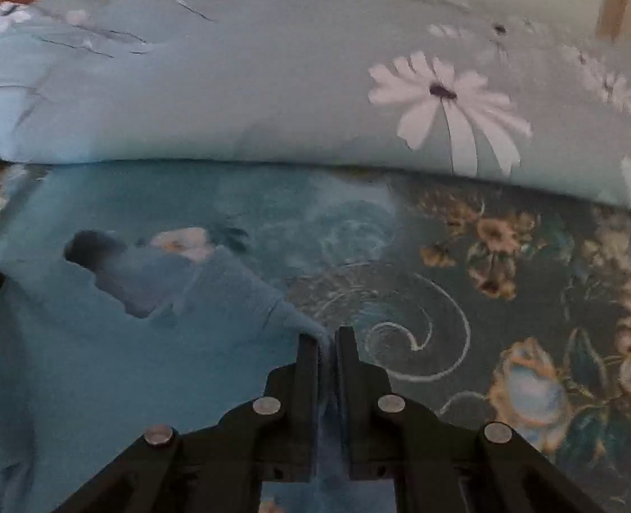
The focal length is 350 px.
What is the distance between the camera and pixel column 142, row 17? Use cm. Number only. 62.6
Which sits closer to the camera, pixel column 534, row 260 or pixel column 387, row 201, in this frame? pixel column 534, row 260
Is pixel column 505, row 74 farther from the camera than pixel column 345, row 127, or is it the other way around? pixel column 505, row 74
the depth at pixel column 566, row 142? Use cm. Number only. 28.3
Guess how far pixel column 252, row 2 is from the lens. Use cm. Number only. 74.1
